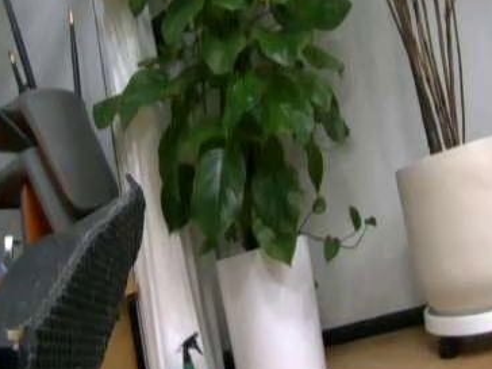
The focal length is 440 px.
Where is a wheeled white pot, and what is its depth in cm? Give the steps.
Location: (269, 295)
Endpoints: (229, 329), (318, 312)
Apparent size = sqrt((318 - 229)^2 + (329 - 312)^2) = 91 px
True size ≈ 34.2 cm
Distance from the camera = focal length * true size / apparent size = 440 * 34.2 / 91 = 165.4 cm
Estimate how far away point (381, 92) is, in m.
2.008
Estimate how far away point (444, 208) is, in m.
1.426
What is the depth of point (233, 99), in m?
1.471
